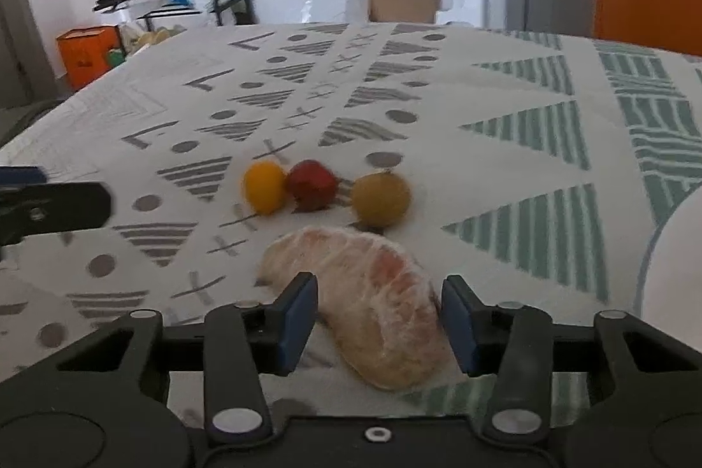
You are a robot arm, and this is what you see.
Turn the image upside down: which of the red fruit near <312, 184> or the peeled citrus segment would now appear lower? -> the red fruit
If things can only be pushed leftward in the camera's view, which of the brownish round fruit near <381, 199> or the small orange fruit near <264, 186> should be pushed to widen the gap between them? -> the small orange fruit
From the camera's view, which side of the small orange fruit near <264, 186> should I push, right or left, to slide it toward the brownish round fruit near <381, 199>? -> left
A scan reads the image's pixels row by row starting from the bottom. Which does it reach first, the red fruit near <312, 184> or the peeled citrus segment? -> the peeled citrus segment
